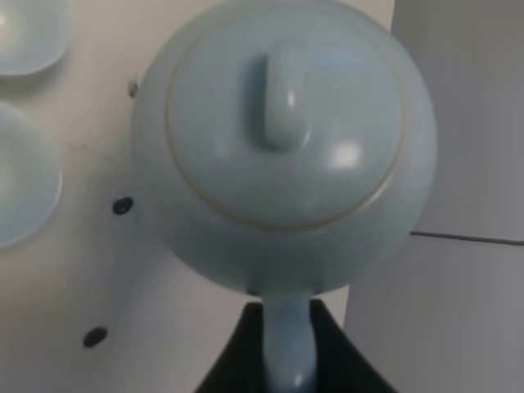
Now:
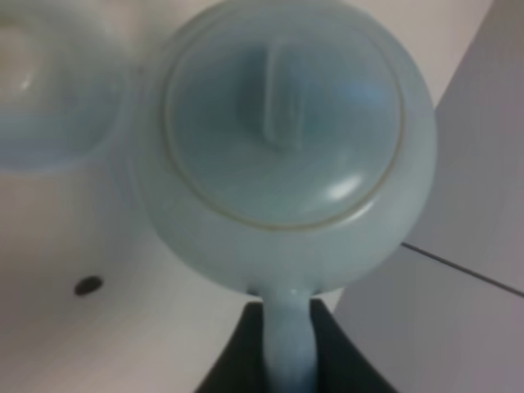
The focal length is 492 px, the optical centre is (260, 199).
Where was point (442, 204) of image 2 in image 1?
[436, 185]
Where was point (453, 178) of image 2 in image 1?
[438, 157]
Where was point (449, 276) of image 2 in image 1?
[465, 250]
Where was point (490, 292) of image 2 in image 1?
[508, 252]
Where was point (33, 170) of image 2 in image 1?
[21, 253]
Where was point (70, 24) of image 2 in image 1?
[15, 127]
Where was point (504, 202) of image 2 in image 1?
[492, 164]
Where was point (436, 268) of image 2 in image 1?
[452, 246]
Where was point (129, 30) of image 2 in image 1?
[68, 118]
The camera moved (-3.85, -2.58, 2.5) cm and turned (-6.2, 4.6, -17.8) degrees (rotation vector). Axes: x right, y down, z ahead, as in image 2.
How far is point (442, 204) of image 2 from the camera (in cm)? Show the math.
Same point in image 1: (436, 185)
Lens distortion: small
Corrected for the turn = (436, 185) rotated by (6.2, -4.6, 17.8) degrees = (398, 181)
Parallax in x = 398 - 442 = -44 px
Pixels from centre = 398 - 260 = 138 px
Depth = (focal length * move right - pixels from centre * move ahead) / parallax = (492 * (-3.85) - 138 * 2.5) / (-44) = (-1894.2 - 345) / (-44) = -2239.2 / (-44) = 50.9 cm
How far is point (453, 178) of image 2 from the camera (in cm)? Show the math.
Same point in image 1: (438, 157)
Lens distortion: small
Corrected for the turn = (438, 157) rotated by (6.2, -4.6, 17.8) degrees = (409, 155)
Parallax in x = 409 - 453 = -44 px
Pixels from centre = 409 - 260 = 149 px
Depth = (focal length * move right - pixels from centre * move ahead) / parallax = (492 * (-3.85) - 149 * 2.5) / (-44) = (-1894.2 - 372.5) / (-44) = -2266.7 / (-44) = 51.5 cm
